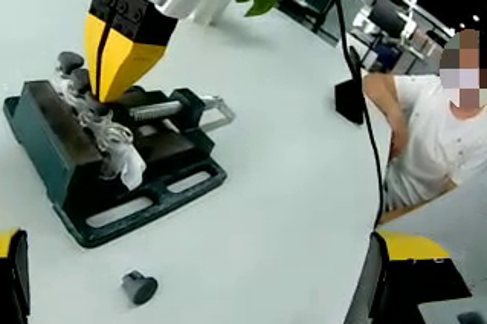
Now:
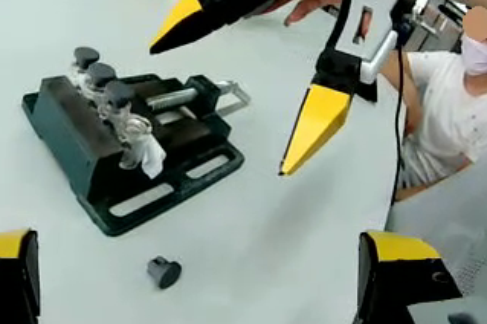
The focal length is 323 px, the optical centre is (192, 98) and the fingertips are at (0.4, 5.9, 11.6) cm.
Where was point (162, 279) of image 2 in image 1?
[137, 295]
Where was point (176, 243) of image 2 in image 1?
[153, 258]
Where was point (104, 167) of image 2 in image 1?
[81, 175]
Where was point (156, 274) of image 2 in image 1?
[131, 289]
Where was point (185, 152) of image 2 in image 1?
[166, 165]
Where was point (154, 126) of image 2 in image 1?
[136, 136]
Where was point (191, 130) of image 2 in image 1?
[173, 144]
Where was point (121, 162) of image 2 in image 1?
[100, 172]
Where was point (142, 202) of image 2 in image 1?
[120, 214]
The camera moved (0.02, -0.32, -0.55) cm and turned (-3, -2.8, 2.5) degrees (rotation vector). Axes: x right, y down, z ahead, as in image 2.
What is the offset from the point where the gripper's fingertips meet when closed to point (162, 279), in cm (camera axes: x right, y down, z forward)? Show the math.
Match in image 1: (137, 295)
Lens distortion: too large to triangulate
Depth ≈ 15.7 cm
Right of the camera ≈ -1.7 cm
Down from the camera ≈ 10.0 cm
Offset = (right, down, depth) − fingertips = (-1.7, 10.0, 15.7) − (0.4, 5.9, 11.6) = (-2.1, 4.1, 4.1) cm
Is that point where the fingertips would close? no
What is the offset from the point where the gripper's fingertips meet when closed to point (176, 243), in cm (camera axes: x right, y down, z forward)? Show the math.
Match in image 1: (153, 258)
Lens distortion: too large to triangulate
Depth ≈ 19.3 cm
Right of the camera ≈ -1.1 cm
Down from the camera ≈ 9.4 cm
Offset = (right, down, depth) − fingertips = (-1.1, 9.4, 19.3) − (0.4, 5.9, 11.6) = (-1.5, 3.5, 7.7) cm
Is that point where the fingertips would close? no
